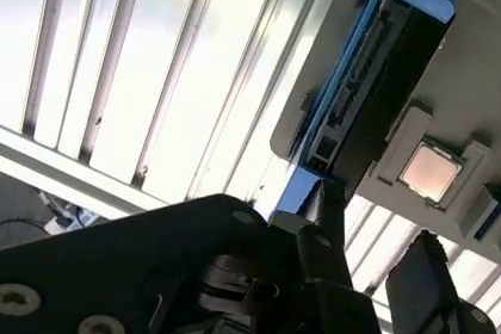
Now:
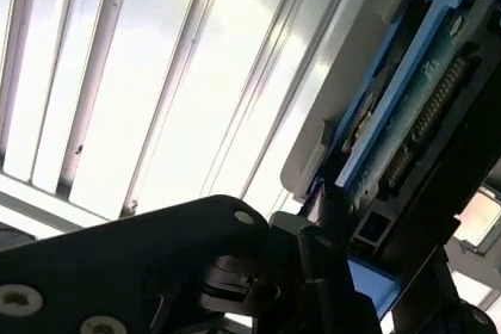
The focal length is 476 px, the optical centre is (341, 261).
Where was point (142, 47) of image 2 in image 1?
[153, 32]
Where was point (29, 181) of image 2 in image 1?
[55, 148]
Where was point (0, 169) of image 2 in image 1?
[31, 138]
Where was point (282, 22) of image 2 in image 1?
[269, 12]
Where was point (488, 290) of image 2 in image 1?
[452, 245]
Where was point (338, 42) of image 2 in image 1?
[316, 27]
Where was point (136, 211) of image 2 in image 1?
[146, 176]
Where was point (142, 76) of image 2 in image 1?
[153, 58]
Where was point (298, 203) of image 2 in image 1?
[286, 167]
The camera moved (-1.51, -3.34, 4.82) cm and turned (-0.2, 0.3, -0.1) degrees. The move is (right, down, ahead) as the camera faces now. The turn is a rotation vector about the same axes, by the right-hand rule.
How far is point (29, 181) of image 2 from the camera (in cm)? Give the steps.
Same point in image 1: (55, 148)
Lens distortion: small
Corrected for the turn = (55, 148) rotated by (0.2, -0.3, 0.1) degrees = (52, 145)
Parallax in y = 145 − 181 = -36 px
Pixels from centre = 145 − 261 = -116 px
Depth = (focal length × move down − pixels from centre × move ahead) / parallax = (476 × (-3.34) − (-116) × 4.82) / (-36) = (-1589.84 − (-559.12)) / (-36) = -1030.72 / (-36) = 28.6 cm
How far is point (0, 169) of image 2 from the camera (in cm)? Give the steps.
Same point in image 1: (31, 138)
Lens distortion: too large to triangulate
Estimated depth ≈ 28.7 cm
